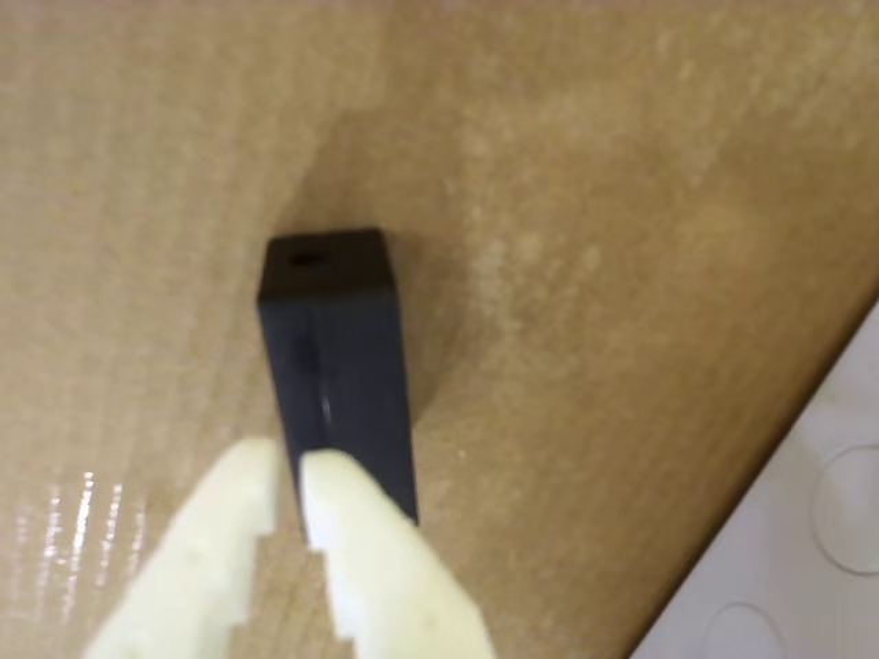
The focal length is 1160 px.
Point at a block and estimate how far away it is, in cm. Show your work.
Position in the image: (339, 359)
Endpoints: (275, 386), (405, 374)
Span in the image = √((405 − 275)² + (386 − 374)²) = 131 px
True span ≈ 1.5 cm
Distance = focal length × true span / span in the image = 1160 × 1.5 / 131 = 13.3 cm
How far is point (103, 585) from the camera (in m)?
0.171
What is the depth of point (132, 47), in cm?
13.7
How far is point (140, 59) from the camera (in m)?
0.137
